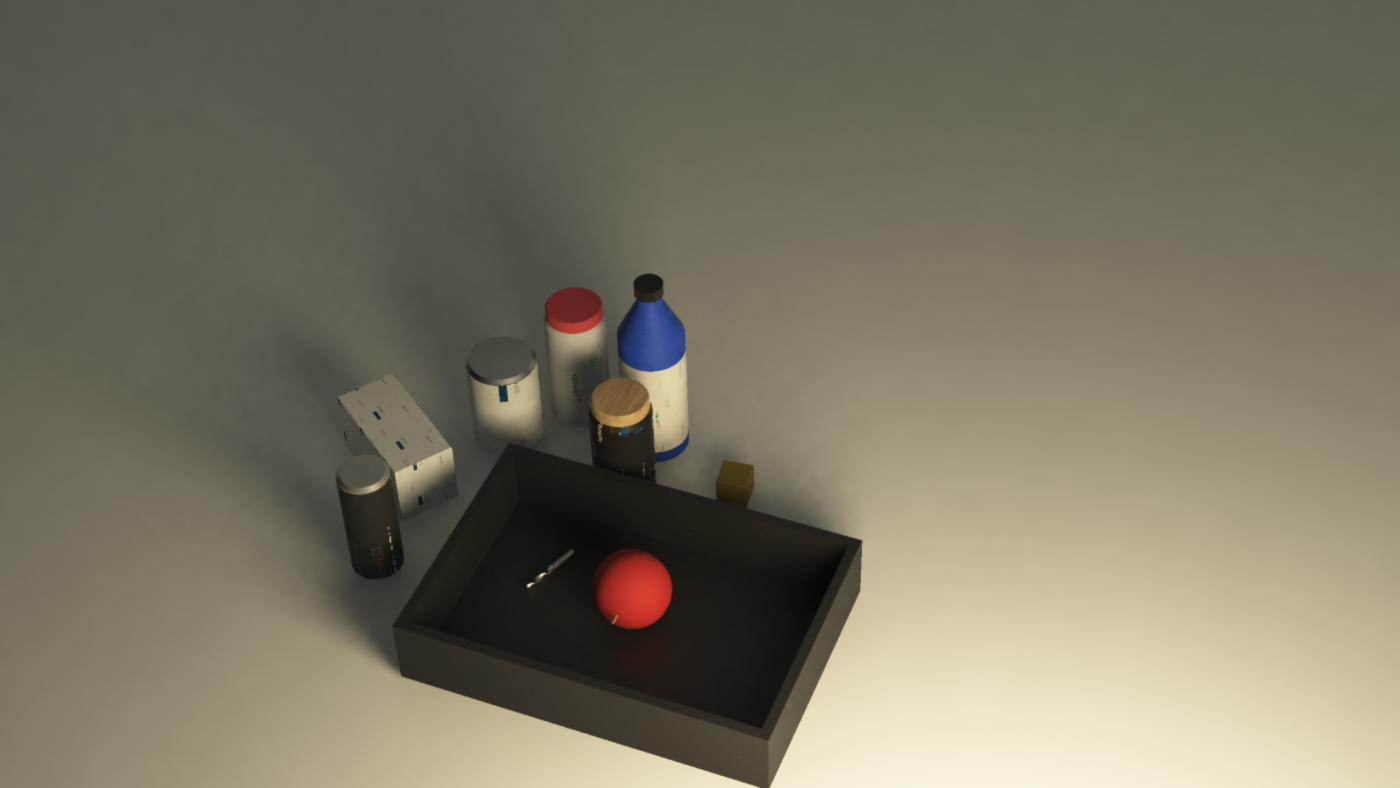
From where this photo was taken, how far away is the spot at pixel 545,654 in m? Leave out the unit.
2.27
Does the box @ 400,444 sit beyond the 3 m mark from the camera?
No
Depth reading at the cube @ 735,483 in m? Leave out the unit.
2.39
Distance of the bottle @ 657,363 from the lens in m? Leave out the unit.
2.36
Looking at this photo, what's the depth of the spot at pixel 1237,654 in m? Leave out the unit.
2.25
